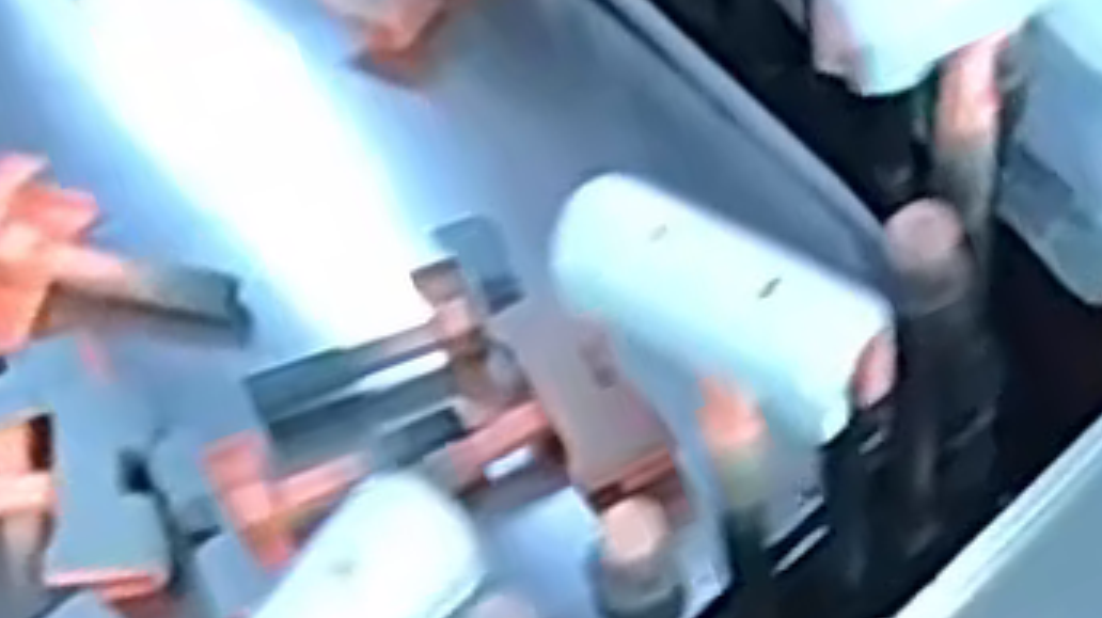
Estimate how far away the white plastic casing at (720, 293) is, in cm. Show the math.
Opposite edges: (555, 223), (861, 376)
True size ≈ 7.6 cm
Apparent size = √((861 − 555)² + (376 − 223)²) = 342 px
Focal length ≈ 1990 px
Depth = focal length × true size ÷ apparent size = 1990 × 7.6 ÷ 342 = 44.2 cm
